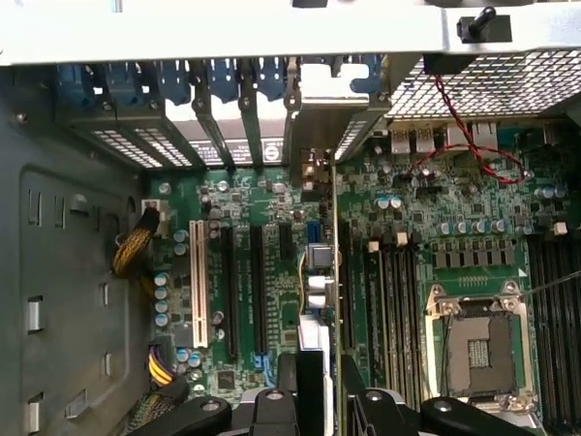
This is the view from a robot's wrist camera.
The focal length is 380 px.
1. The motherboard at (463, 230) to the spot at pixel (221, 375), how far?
201 mm
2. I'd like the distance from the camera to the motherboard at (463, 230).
275 mm
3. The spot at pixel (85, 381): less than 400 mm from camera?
yes
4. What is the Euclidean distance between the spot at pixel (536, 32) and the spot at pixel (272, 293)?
207 mm
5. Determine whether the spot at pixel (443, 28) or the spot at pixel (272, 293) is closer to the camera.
the spot at pixel (443, 28)
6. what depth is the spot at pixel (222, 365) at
265 mm
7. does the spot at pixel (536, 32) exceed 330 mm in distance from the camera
no
